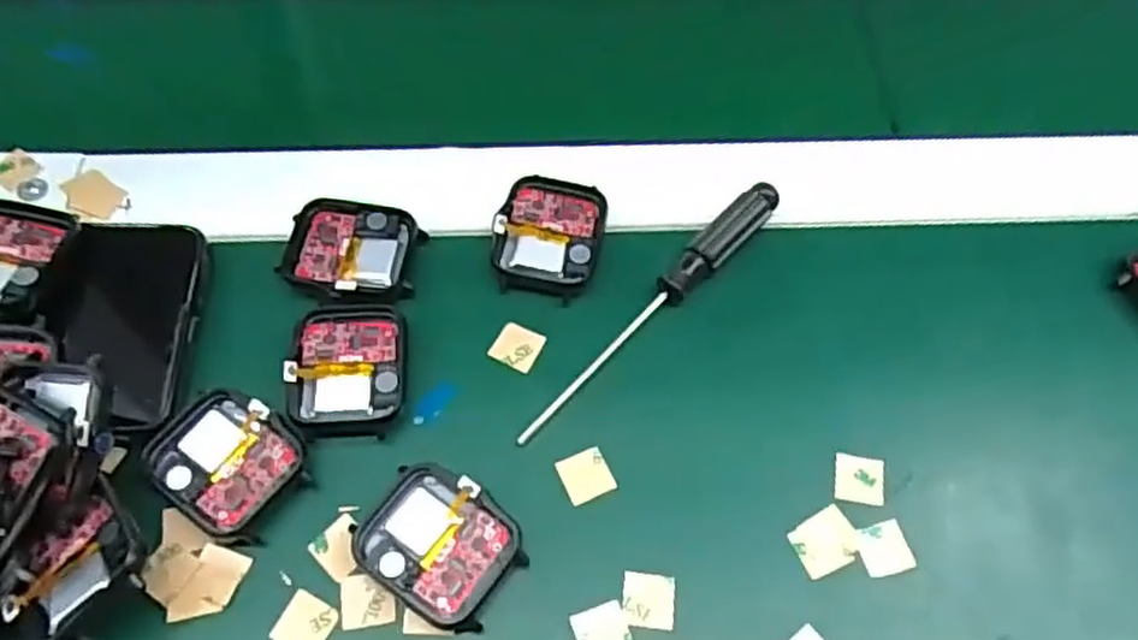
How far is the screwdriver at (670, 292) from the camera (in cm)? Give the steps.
Edges: (516, 440), (777, 191)
Physical span across the line of sight ≈ 12.6 cm
Span in pixels = √((777 − 516)² + (440 − 191)²) = 361 px
Focal length ≈ 830 px
Distance from the camera = focal length × physical span / span in pixels = 830 × 12.6 / 361 = 29.0 cm
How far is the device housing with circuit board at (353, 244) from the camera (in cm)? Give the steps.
Edges: (288, 239), (428, 238)
Physical span across the line of sight ≈ 5.0 cm
Span in pixels = √((428 − 288)² + (239 − 238)²) = 140 px
Distance from the camera = focal length × physical span / span in pixels = 830 × 5.0 / 140 = 29.6 cm
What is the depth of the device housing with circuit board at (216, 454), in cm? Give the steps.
Edges: (171, 504), (280, 415)
Physical span across the line of sight ≈ 4.4 cm
Span in pixels = √((280 − 171)² + (504 − 415)²) = 141 px
Distance from the camera = focal length × physical span / span in pixels = 830 × 4.4 / 141 = 25.9 cm
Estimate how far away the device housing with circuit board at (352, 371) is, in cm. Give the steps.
Edges: (346, 305), (346, 436)
Physical span across the line of sight ≈ 4.3 cm
Span in pixels = 436 − 305 = 131 px
Distance from the camera = focal length × physical span / span in pixels = 830 × 4.3 / 131 = 27.2 cm
